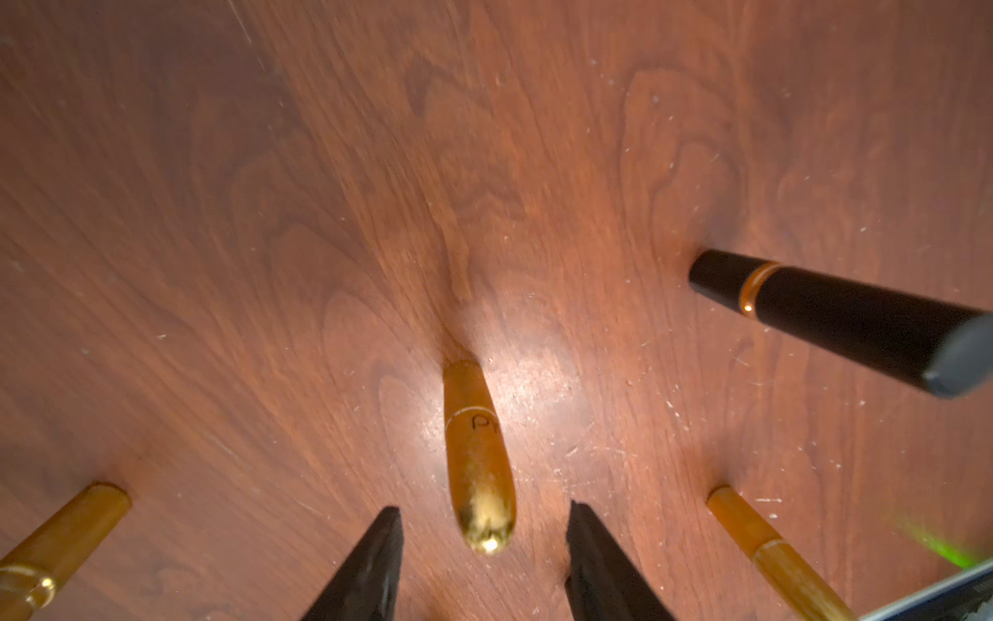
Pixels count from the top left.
> What's the hand-relative offset to the gold lipstick located at (478, 457)?
left 0.3 centimeters, up 0.9 centimeters and forward 1.1 centimeters
